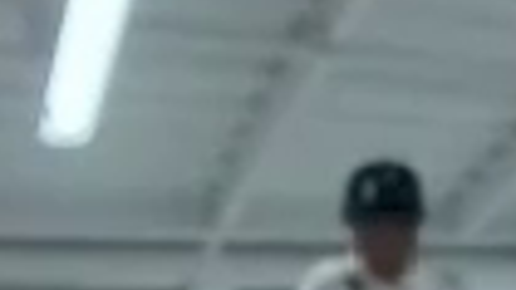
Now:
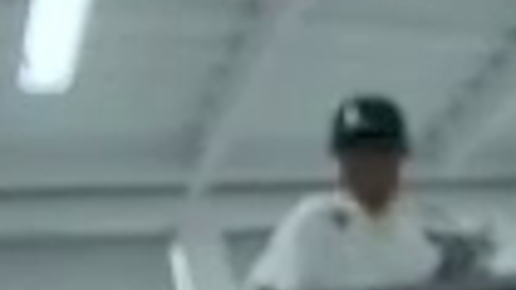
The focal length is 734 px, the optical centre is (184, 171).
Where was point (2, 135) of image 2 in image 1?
[20, 184]
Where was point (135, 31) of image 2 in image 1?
[157, 88]
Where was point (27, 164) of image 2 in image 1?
[44, 215]
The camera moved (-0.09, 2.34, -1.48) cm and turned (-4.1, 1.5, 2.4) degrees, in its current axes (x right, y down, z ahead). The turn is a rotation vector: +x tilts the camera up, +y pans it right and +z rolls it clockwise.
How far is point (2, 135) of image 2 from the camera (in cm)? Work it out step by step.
In image 1: (20, 184)
Lens distortion: small
With the camera's turn undone = (20, 184) rotated by (4.1, -1.5, -2.4) degrees = (-1, 139)
Parallax in y = 139 − 135 = 4 px, too small to triangulate
Depth ≈ 370.7 cm
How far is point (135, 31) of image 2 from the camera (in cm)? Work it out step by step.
In image 1: (157, 88)
Lens distortion: small
With the camera's turn undone = (157, 88) rotated by (4.1, -1.5, -2.4) degrees = (133, 36)
Parallax in y = 36 − 31 = 5 px, too small to triangulate
Depth ≈ 326.3 cm
